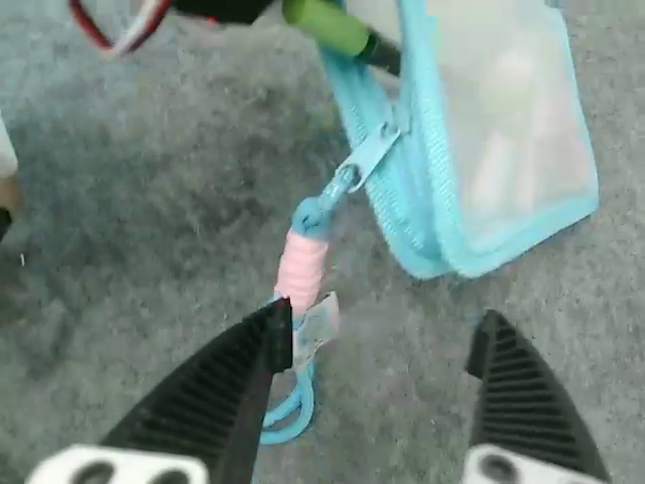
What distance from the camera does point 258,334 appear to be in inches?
4.61

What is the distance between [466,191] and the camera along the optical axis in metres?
0.239

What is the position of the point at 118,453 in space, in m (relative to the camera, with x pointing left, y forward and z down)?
(0.034, 0.073, 0.034)

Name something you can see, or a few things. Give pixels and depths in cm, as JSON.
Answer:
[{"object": "green marker", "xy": [328, 24], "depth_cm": 14.0}]

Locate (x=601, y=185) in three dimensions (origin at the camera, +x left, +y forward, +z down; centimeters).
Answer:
(-16.8, 28.5, -3.6)

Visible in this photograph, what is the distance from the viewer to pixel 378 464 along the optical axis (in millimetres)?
223

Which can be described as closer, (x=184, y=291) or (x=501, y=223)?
(x=184, y=291)

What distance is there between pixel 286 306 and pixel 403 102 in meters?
0.089

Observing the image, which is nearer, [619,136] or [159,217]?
[159,217]

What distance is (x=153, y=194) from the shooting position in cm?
21.5

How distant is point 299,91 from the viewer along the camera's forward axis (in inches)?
9.48

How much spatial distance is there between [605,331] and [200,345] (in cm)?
23.0

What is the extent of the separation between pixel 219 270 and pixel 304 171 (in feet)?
0.219

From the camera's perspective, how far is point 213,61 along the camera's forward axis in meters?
0.232

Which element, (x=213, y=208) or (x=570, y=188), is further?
(x=570, y=188)

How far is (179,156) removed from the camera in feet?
0.725

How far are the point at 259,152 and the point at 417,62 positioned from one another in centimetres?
10.1

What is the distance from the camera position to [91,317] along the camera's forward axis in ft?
0.658
